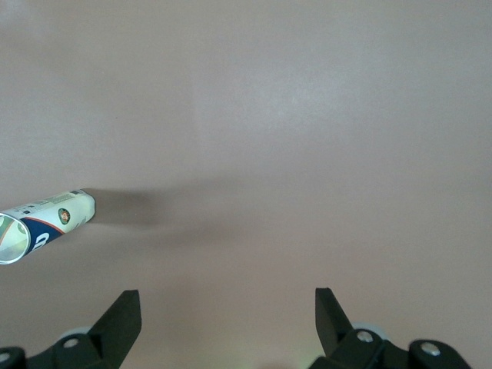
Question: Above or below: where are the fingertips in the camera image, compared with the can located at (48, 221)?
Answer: below

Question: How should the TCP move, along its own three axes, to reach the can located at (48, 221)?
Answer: 0.303 m left, then 0.033 m down, then 0.306 m forward

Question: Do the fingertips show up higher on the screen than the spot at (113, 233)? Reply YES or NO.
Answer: NO

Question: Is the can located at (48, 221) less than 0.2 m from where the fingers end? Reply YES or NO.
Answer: NO

